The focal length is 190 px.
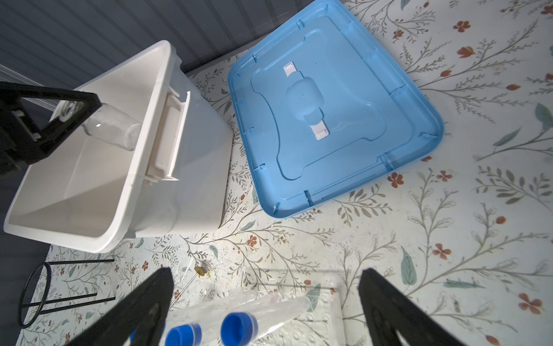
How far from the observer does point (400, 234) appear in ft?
0.711

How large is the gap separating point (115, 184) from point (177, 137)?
0.334 meters

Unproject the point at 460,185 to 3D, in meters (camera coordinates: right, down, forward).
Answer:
(0.207, 0.017, 0.206)

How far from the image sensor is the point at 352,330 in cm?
21.0

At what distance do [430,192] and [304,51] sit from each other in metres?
0.288

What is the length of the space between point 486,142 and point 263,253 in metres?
0.288

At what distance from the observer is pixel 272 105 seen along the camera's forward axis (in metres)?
0.350

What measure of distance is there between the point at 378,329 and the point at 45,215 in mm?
487

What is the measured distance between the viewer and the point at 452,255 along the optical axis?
0.193 meters

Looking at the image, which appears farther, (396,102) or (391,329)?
(396,102)

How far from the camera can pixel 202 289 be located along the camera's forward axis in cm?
30.8

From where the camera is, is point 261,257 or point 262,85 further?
point 262,85

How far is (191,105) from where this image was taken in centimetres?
22.2

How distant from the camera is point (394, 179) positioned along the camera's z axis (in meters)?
0.235

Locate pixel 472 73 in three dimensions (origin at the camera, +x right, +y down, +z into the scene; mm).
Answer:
(247, -105, 232)

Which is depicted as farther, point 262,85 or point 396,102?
point 262,85

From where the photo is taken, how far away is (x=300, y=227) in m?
0.269
